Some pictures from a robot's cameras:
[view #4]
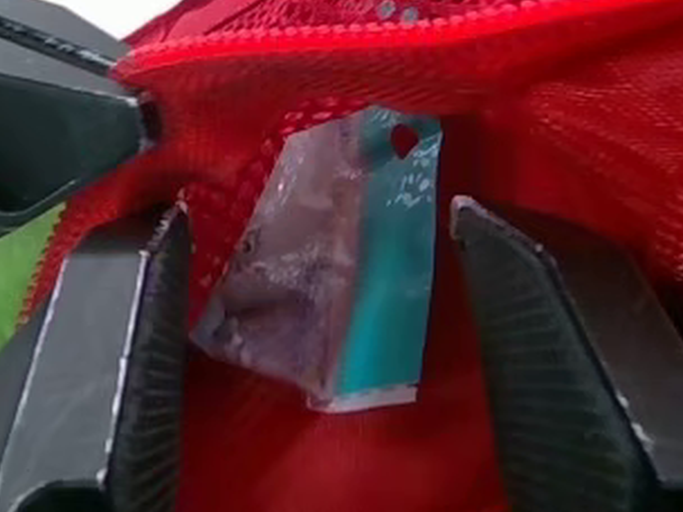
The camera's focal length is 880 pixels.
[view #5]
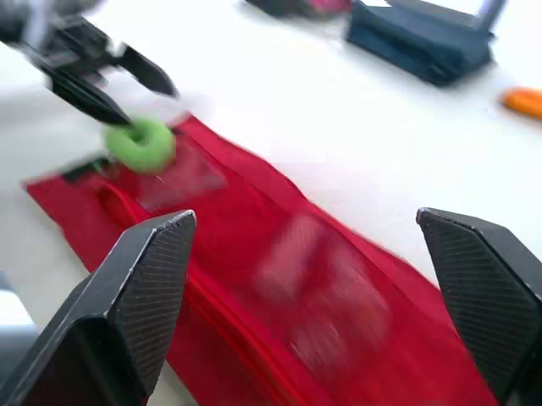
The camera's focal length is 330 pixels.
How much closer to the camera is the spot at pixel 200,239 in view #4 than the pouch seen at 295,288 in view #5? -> 13.8 centimetres
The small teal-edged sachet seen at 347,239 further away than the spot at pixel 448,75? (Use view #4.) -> yes
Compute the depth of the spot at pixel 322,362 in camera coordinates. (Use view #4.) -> about 12.3 centimetres
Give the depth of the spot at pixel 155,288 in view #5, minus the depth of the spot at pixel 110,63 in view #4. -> -2.6 centimetres
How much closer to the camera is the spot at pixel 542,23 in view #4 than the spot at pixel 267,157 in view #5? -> 27.9 centimetres
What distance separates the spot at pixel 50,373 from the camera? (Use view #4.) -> about 6.4 centimetres
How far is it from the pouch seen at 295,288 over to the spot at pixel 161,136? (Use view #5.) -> about 19.5 centimetres
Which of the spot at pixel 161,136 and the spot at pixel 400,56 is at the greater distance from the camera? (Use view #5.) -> the spot at pixel 400,56
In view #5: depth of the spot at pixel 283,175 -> about 32.7 centimetres
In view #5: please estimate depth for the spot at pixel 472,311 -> about 7.5 centimetres
